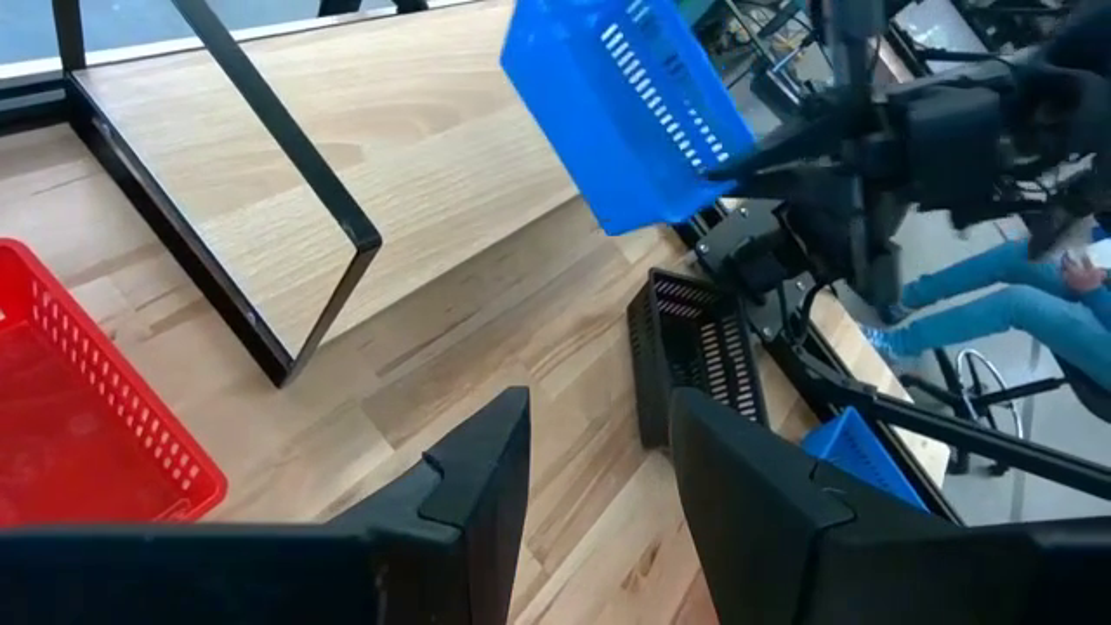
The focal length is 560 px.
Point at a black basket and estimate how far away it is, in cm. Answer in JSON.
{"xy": [688, 332], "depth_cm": 54.9}
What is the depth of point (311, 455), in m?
0.34
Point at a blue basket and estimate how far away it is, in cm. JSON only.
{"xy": [634, 164], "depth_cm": 33.6}
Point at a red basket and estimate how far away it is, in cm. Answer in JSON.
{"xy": [106, 462], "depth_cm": 28.2}
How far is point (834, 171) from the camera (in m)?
0.34
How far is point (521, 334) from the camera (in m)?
0.45
